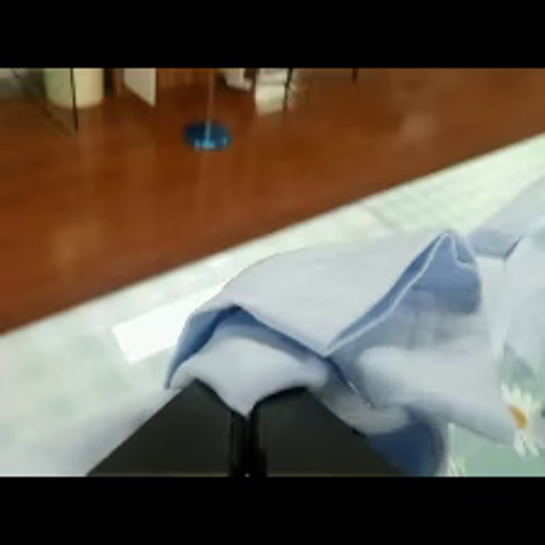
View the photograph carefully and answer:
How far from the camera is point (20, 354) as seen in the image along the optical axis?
79.0cm

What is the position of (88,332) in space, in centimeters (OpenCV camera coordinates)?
(-23.5, 7.1, 83.2)

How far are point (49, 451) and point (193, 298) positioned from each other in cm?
31.2

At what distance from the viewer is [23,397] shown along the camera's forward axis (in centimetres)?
74.8

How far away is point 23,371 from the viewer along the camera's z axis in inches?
30.49

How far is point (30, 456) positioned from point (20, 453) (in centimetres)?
1.2

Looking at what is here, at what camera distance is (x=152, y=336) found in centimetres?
84.2

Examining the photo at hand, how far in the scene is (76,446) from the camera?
2.320ft

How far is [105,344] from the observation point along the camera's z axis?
0.821 metres

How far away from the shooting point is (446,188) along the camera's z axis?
1221 millimetres

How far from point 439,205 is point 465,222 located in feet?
0.209

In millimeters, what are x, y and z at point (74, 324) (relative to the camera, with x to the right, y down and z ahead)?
(-258, 61, 838)

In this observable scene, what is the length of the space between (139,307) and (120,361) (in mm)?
102

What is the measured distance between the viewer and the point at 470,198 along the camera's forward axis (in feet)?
3.962

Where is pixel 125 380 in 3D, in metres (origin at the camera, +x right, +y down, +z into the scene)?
(-0.173, 0.133, 0.786)

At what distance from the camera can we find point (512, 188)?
1.255 metres

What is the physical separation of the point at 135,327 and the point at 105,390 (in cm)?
11.4
